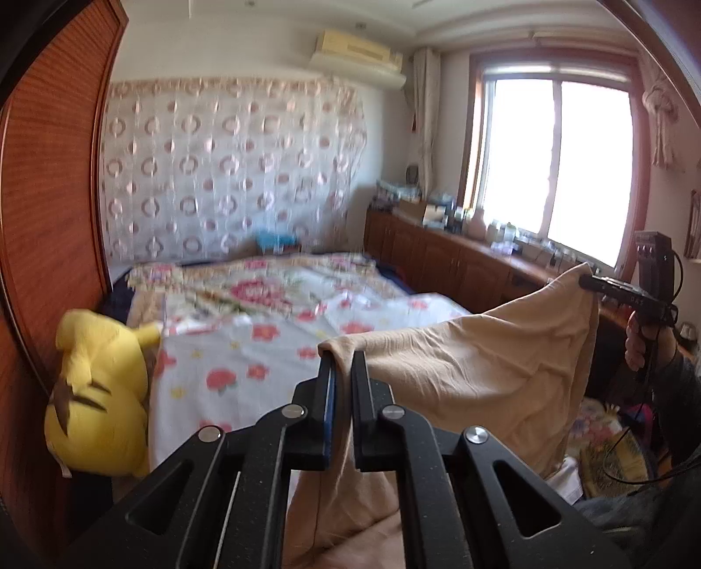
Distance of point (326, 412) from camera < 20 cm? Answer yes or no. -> Yes
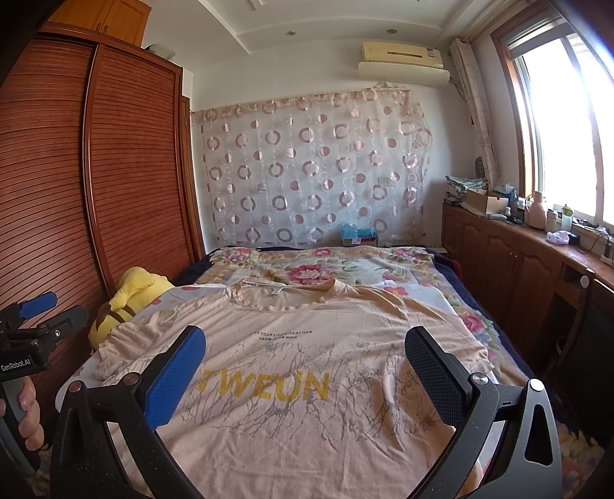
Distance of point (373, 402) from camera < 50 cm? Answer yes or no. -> Yes
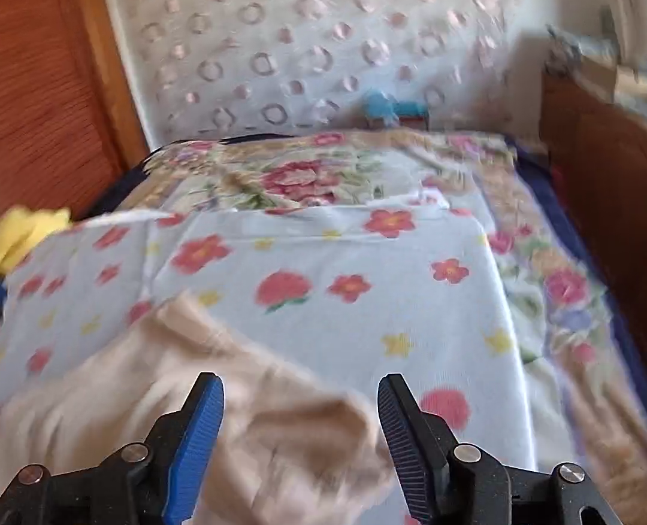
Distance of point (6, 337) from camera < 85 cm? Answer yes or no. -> Yes
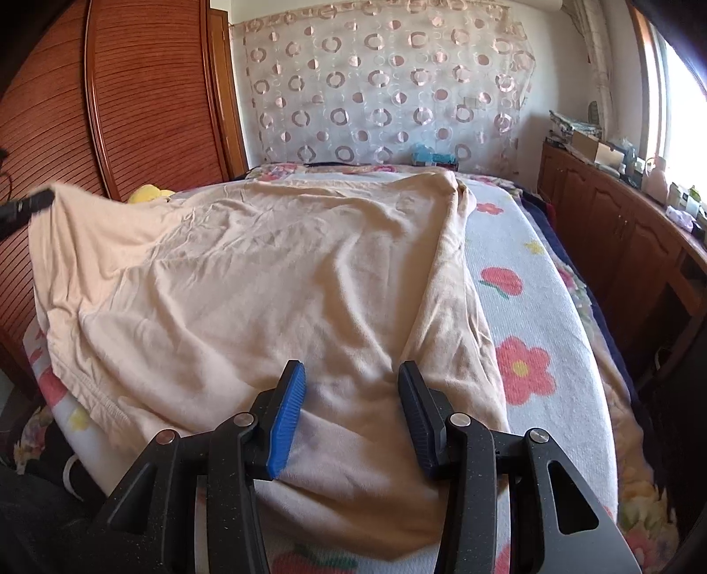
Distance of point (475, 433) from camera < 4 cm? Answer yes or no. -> No
